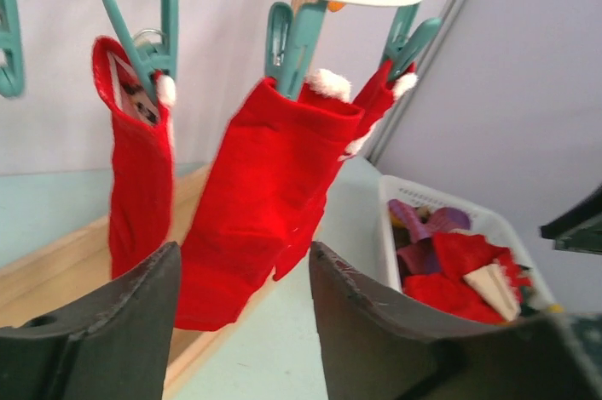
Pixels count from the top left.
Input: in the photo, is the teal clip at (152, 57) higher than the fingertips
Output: yes
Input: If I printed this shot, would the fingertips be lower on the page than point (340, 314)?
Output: no
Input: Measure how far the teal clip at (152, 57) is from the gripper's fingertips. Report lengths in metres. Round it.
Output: 0.09
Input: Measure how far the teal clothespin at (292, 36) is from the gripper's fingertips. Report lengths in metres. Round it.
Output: 0.10
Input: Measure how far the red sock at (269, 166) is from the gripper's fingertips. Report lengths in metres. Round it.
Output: 0.08
